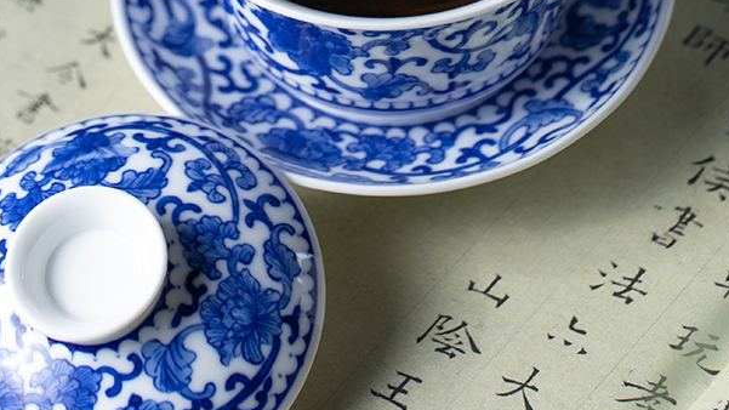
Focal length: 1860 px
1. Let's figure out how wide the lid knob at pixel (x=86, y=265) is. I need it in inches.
Roughly 1.2 in.
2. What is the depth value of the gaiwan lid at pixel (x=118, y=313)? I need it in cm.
That's 33.6 cm.
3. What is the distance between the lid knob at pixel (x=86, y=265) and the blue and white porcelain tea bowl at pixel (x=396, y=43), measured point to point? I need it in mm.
71 mm
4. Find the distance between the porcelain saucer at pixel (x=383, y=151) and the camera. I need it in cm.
Approximately 38.2 cm.
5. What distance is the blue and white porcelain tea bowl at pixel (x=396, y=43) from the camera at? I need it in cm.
35.5 cm, roughly.
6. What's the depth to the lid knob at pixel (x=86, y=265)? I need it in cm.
34.4 cm or so.
